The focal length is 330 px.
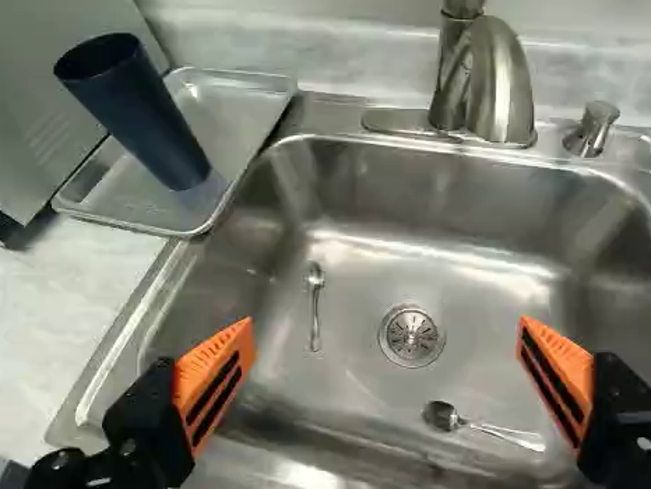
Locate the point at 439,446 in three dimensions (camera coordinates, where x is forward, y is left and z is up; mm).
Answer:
(441, -157, -283)

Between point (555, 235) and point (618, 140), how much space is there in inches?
6.30

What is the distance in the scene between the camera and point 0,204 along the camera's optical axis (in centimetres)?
44.1

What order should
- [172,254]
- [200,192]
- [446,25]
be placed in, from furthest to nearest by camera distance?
1. [200,192]
2. [172,254]
3. [446,25]

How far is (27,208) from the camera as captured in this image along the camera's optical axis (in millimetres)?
469

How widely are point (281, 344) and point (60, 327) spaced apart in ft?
0.907

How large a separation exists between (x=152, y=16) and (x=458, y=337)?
736 mm

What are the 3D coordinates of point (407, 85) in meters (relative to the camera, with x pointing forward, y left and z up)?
(0.532, -0.133, 0.258)

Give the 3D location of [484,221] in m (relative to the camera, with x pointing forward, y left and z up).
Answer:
(0.531, -0.267, 0.039)

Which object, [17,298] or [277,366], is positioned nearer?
[17,298]

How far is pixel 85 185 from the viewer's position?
52.2cm

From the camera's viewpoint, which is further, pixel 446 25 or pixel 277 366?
pixel 277 366

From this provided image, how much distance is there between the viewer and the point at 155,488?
102mm

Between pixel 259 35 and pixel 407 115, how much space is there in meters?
0.272

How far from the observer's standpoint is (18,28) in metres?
0.425

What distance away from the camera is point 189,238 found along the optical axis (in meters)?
0.455

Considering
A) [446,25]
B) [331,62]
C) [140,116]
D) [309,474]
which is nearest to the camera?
[309,474]

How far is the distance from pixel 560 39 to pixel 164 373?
1.883ft

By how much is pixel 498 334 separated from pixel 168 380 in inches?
20.33

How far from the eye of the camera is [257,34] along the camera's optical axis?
1.841 ft

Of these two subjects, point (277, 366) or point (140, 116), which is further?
point (277, 366)

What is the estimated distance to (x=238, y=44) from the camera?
1.923 ft

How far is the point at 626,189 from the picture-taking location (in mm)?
374
